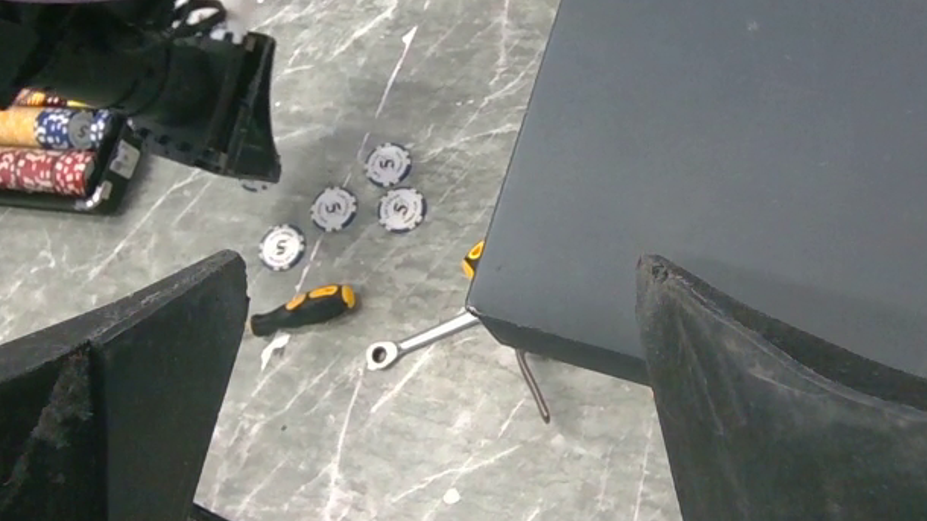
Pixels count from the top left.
Left or right of the claw is the wrench at (385,353)? -> left
Estimate how far from the lens the wrench at (385,353) is. (in centimetres) -> 49.2 centimetres
